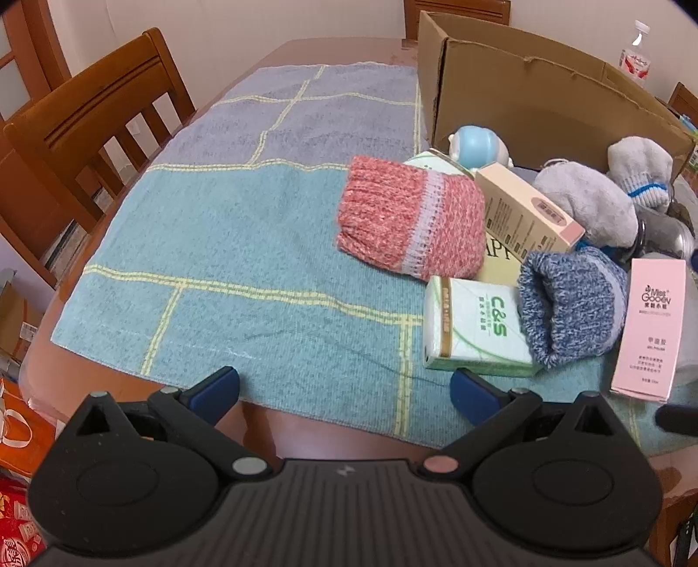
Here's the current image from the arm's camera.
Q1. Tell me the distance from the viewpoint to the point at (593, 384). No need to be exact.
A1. Roughly 141mm from the viewpoint.

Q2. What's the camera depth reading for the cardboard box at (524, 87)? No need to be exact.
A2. Approximately 181mm.

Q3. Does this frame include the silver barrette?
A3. No.

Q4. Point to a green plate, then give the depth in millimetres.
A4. I don't see the green plate anywhere in the frame.

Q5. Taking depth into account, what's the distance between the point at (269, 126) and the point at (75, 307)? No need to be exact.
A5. That's roughly 249mm.

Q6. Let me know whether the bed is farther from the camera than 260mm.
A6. I don't see a bed.

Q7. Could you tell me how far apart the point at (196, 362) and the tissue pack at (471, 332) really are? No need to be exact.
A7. My estimate is 142mm.

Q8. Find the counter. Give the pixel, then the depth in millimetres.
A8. (305, 48), 504mm

